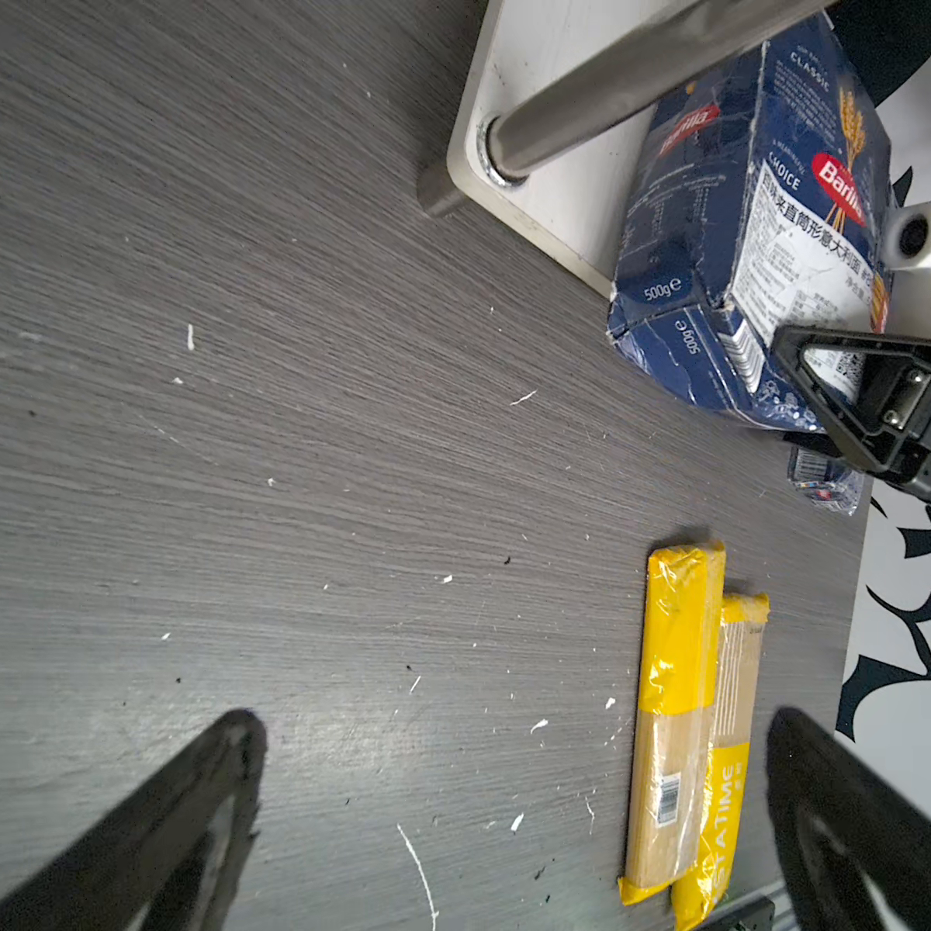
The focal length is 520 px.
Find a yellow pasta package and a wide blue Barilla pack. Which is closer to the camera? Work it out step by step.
Yellow pasta package: pixel (683, 603), depth ≈ 42.6 cm
Wide blue Barilla pack: pixel (760, 202), depth ≈ 23.4 cm
Depths: 23.4 < 42.6
Answer: wide blue Barilla pack
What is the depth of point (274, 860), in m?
0.255
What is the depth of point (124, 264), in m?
0.207
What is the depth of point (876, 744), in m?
0.736
